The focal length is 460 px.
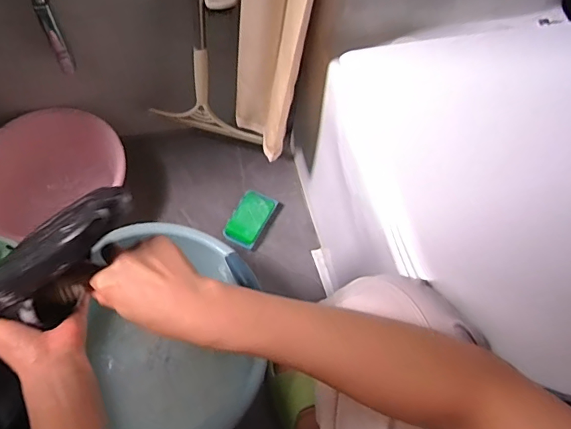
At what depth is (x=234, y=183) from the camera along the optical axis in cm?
101.6

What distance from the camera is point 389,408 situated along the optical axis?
0.361 meters

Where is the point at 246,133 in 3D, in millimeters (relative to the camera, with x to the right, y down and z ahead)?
(-80, -157, 905)

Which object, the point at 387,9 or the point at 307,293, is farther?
the point at 307,293

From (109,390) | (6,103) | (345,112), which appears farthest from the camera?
(6,103)

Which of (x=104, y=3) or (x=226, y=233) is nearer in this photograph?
(x=104, y=3)

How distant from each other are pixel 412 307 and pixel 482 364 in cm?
7.7

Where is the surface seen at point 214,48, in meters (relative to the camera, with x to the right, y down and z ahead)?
(-0.124, -0.283, 0.786)

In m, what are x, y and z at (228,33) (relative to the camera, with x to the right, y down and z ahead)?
(-0.096, -0.296, 0.756)

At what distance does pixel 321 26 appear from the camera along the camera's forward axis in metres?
0.696

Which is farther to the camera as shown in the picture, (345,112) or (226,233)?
(226,233)

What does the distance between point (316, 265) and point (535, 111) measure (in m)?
0.448

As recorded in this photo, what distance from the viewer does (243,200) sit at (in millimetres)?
984

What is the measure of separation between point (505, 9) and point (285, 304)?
637mm

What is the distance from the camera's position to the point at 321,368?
36.4 cm

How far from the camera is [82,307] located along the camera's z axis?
0.449 m

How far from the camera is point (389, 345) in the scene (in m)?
0.356

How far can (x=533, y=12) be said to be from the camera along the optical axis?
29.92 inches

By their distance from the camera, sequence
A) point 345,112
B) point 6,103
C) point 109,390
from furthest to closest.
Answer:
1. point 6,103
2. point 109,390
3. point 345,112

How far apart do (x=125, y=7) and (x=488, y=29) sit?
1.946 ft

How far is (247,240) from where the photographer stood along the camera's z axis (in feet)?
3.097

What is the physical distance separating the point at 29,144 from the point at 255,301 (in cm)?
79.9

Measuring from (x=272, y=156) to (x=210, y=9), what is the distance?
0.853 feet
